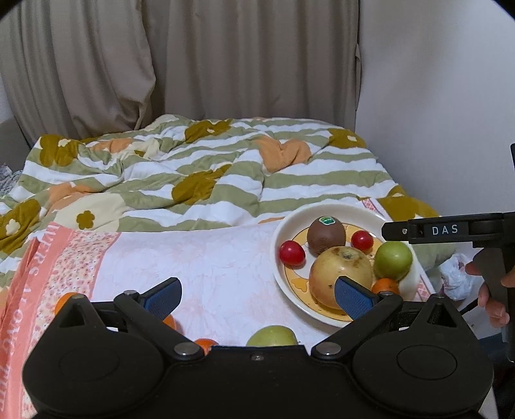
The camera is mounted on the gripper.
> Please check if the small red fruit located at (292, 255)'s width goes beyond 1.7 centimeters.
Yes.
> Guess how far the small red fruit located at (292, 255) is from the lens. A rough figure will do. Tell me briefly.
29 centimeters.
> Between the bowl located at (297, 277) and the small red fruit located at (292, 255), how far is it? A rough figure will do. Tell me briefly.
Just about 3 centimeters.
